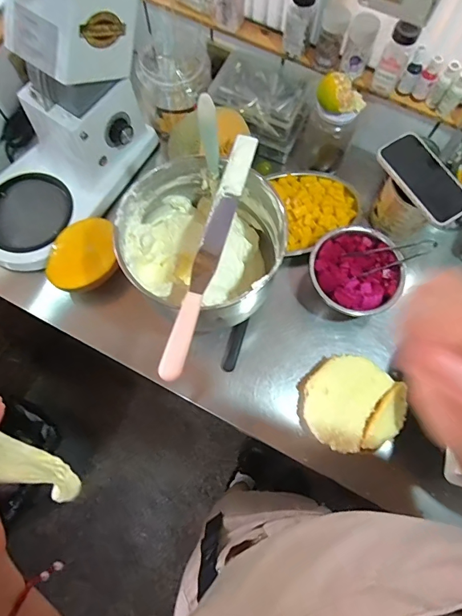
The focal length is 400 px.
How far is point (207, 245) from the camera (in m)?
0.504
